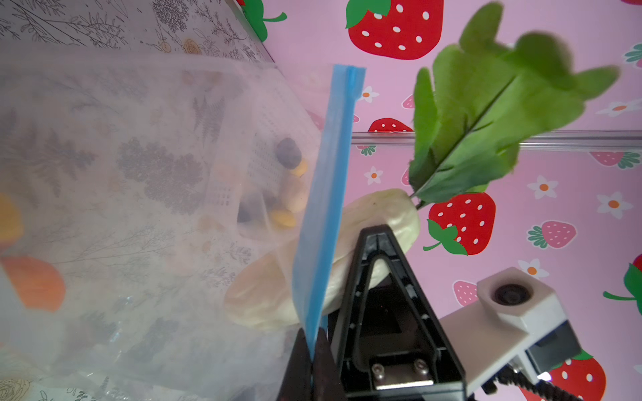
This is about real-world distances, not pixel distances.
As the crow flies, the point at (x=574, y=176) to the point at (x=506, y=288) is 693 millimeters.
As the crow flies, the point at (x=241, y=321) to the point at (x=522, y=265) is 751 millimeters.
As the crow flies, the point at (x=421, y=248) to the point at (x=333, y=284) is 658 millimeters.
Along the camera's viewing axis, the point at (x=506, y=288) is 151 millimeters out.
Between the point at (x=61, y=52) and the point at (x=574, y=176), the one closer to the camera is the point at (x=61, y=52).
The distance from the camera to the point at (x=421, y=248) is 688 millimeters.
